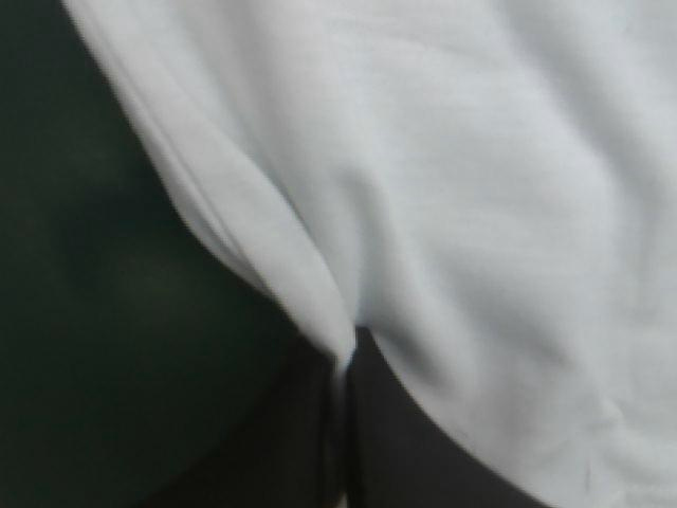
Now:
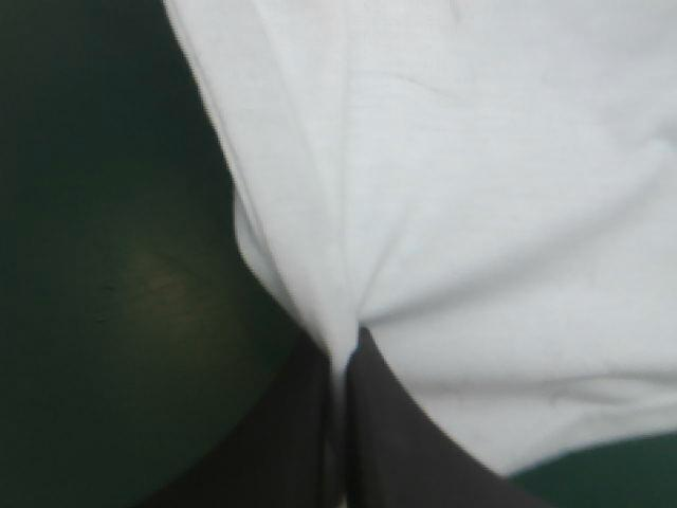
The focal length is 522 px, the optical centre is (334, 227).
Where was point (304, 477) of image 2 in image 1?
on the gripper
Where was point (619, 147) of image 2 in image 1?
out of view
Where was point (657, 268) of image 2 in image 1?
out of view
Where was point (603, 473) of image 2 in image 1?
out of view
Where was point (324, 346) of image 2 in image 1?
on the gripper
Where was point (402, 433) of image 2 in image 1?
on the gripper
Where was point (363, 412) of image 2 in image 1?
on the gripper
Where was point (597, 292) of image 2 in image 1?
out of view
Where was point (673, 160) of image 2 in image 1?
out of view
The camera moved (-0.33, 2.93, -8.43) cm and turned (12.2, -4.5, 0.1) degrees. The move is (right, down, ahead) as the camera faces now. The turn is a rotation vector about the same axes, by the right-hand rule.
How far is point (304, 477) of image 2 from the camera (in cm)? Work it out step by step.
In image 1: it moves with the camera, so can't triangulate
Estimated depth ≈ 6.4 cm
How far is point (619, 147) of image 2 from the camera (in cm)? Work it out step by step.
In image 1: out of view, so can't triangulate
Estimated depth ≈ 17.1 cm
